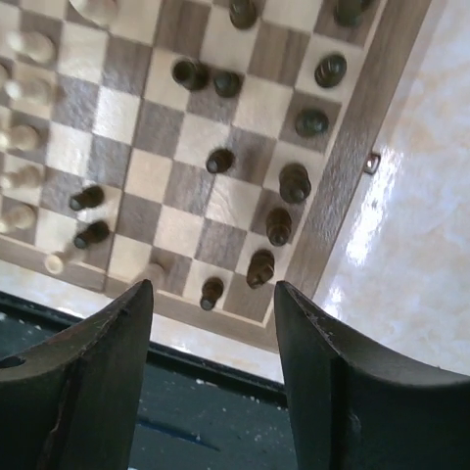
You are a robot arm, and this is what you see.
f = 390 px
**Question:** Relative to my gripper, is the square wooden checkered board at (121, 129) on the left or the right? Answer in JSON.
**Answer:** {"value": "left"}

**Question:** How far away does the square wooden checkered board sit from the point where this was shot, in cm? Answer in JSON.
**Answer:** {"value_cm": 24.7}

